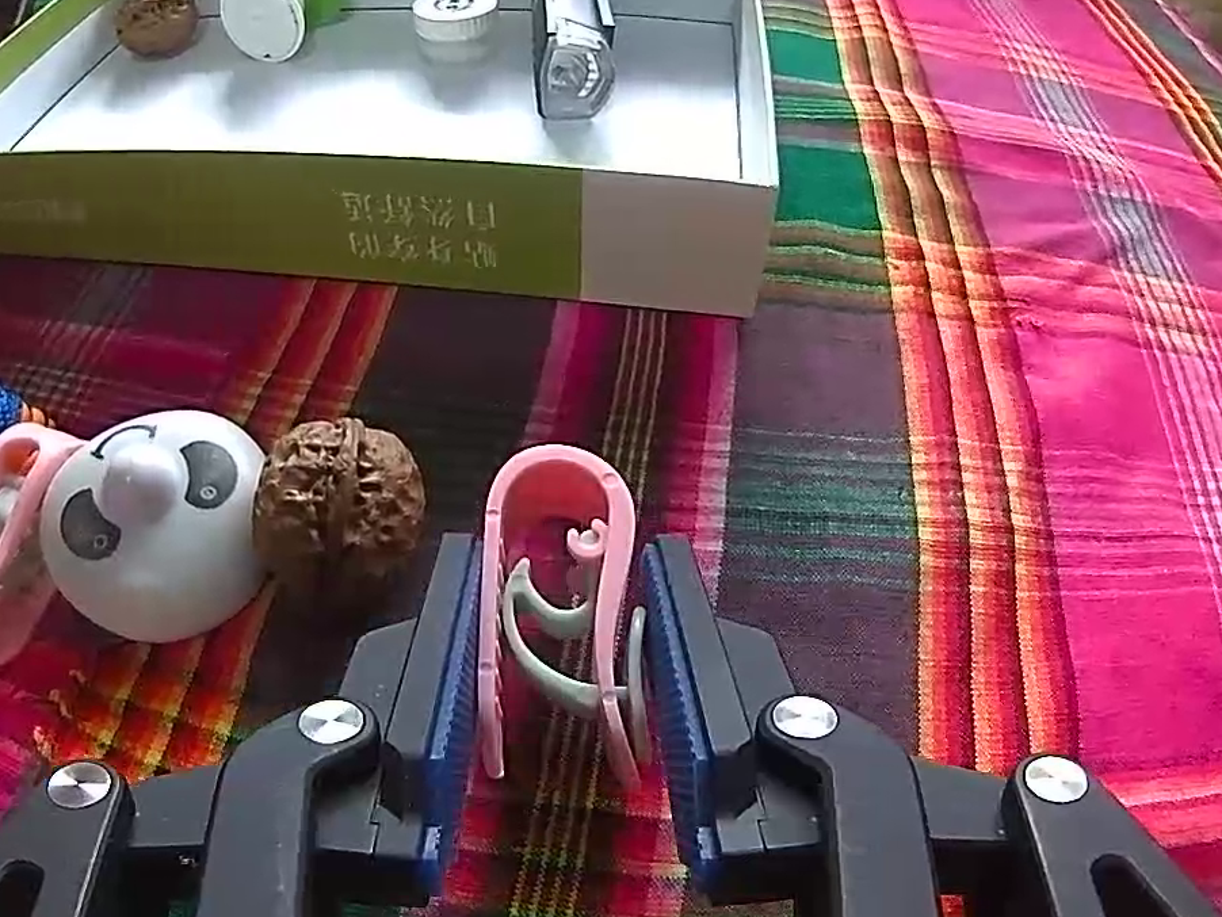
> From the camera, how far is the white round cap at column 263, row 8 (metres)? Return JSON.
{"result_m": 0.246}
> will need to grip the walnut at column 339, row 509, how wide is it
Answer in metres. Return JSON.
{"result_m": 0.027}
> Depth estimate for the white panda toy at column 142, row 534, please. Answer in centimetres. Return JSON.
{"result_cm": 12.5}
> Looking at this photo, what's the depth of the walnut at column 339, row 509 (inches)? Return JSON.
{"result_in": 4.9}
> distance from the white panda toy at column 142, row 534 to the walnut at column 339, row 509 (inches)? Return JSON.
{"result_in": 1.4}
